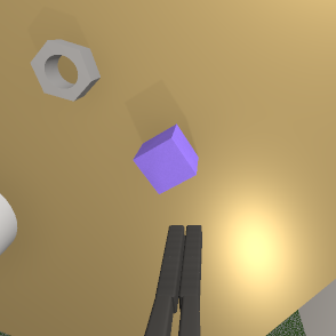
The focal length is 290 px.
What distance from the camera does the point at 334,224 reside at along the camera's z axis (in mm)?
227

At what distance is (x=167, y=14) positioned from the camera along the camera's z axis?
18.1 cm

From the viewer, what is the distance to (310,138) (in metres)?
0.199

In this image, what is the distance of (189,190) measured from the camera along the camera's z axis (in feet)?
0.764

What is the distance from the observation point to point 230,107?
0.199 m

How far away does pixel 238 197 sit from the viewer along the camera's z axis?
0.752ft

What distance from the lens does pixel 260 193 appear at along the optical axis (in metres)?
0.225
